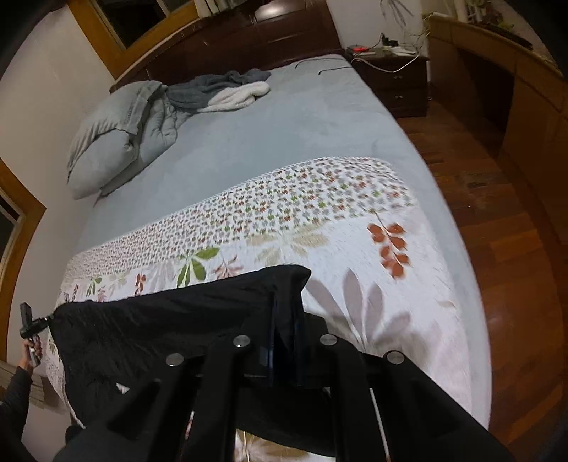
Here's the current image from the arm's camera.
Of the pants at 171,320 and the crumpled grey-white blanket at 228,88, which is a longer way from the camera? The crumpled grey-white blanket.
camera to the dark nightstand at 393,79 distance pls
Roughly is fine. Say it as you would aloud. Ninety-two centimetres.
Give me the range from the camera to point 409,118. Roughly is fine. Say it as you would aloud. One hundred fourteen centimetres.
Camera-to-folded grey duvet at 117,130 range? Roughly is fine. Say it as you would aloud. Seventy-one centimetres.
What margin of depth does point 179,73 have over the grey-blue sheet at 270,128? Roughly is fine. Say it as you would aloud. Forty-six centimetres.
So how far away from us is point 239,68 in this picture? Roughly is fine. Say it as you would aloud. One hundred nine centimetres.
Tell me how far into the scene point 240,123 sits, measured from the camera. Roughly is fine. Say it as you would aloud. Seventy-two centimetres.
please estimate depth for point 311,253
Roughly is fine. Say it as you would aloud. Thirty-four centimetres.
